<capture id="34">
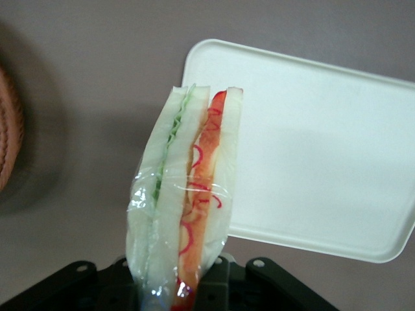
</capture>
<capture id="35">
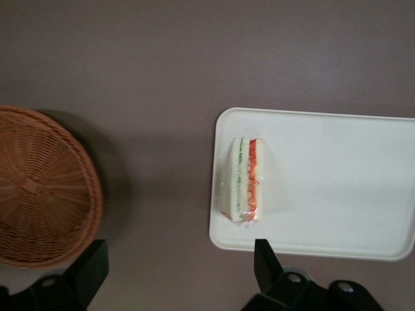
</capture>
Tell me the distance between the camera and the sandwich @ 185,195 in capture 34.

10.9 centimetres

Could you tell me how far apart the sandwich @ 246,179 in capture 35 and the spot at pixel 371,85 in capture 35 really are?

25.1 centimetres

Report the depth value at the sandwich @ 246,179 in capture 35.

41.6 centimetres

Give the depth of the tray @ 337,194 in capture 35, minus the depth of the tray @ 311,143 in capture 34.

9.3 centimetres

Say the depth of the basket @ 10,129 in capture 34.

30.2 centimetres

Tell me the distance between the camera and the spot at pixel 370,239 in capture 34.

39.1 centimetres

